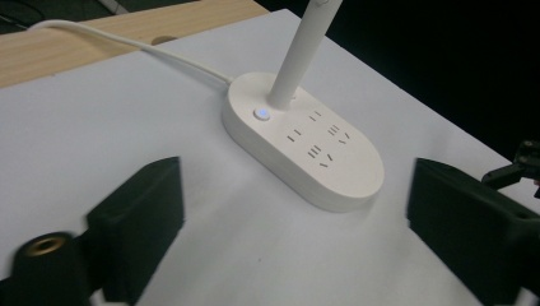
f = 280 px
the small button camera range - 10.3 in
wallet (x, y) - not in this picture
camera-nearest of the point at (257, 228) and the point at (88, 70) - the point at (257, 228)
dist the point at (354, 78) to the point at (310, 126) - 7.9 in
